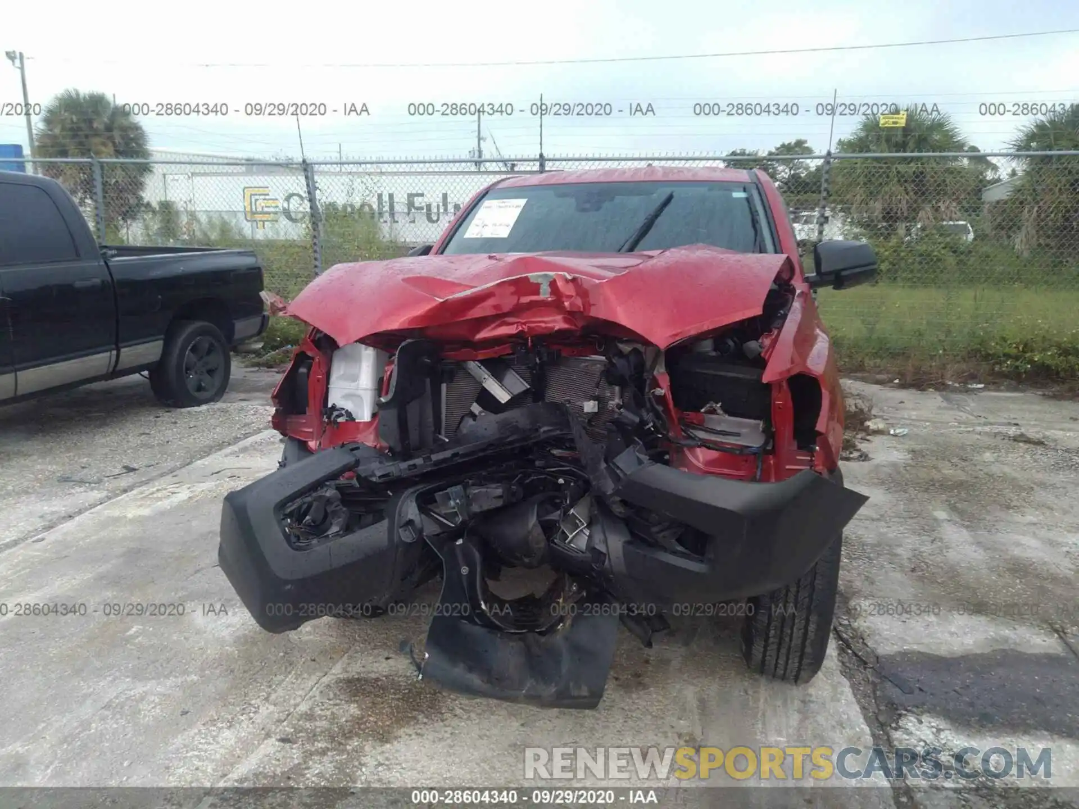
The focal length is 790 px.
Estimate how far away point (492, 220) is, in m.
3.97
